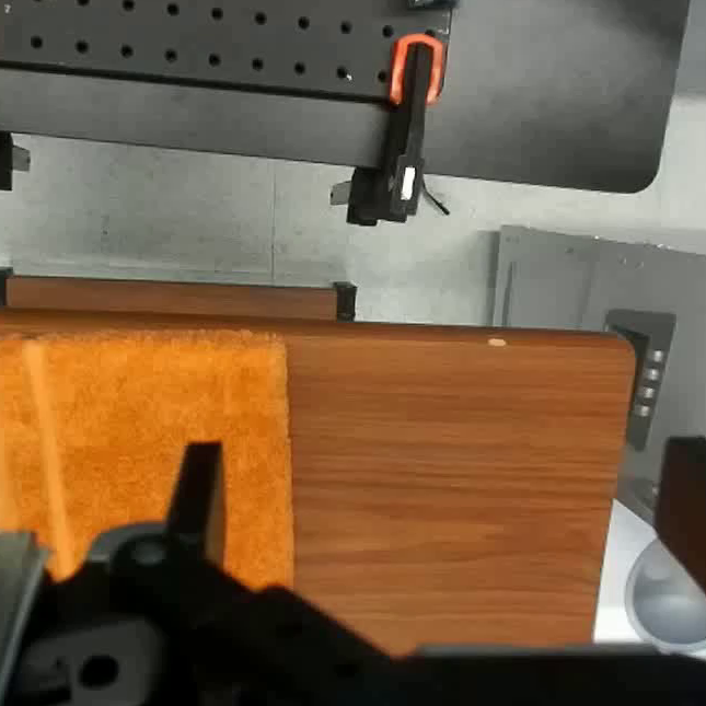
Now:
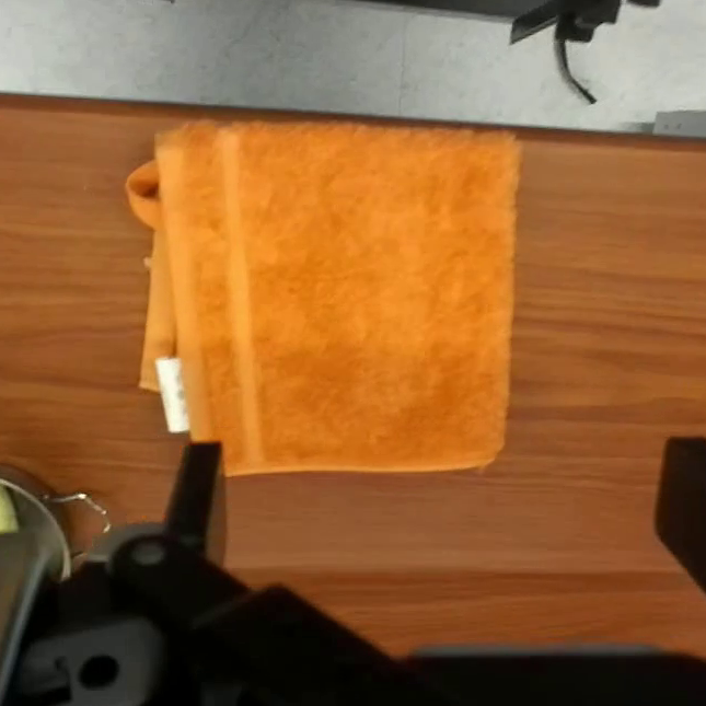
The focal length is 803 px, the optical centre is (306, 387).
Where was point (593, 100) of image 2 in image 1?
[447, 211]
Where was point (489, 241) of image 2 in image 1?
[266, 424]
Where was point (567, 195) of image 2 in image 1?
[334, 379]
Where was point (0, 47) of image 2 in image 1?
out of view
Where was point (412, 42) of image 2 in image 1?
[281, 163]
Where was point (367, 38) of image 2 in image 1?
[239, 160]
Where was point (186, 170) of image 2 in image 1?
out of view
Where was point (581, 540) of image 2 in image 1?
hidden
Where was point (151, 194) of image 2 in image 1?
out of view
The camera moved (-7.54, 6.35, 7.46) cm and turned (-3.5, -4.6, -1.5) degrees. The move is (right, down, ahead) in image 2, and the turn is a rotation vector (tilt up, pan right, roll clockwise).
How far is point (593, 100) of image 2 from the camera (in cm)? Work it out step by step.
Match in image 1: (447, 211)
Lens distortion: small
Corrected for the turn = (447, 211) rotated by (3.5, 4.6, 1.5) degrees = (523, 160)
Disparity in x = 523 - 593 = -70 px
Pixels from centre = 523 - 306 = 217 px
Depth = (focal length * move right - pixels from centre * move ahead) / disparity = (803 * (-7.54) - 217 * 7.46) / (-70) = (-6054.62 - 1618.82) / (-70) = -7673.44 / (-70) = 109.6 cm
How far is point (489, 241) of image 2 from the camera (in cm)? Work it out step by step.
Match in image 1: (266, 424)
Lens distortion: small
Corrected for the turn = (266, 424) rotated by (3.5, 4.6, 1.5) degrees = (330, 375)
Disparity in x = 330 - 489 = -159 px
Pixels from centre = 330 - 306 = 24 px
Depth = (focal length * move right - pixels from centre * move ahead) / disparity = (803 * (-7.54) - 24 * 7.46) / (-159) = (-6054.62 - 179.04) / (-159) = -6233.66 / (-159) = 39.2 cm
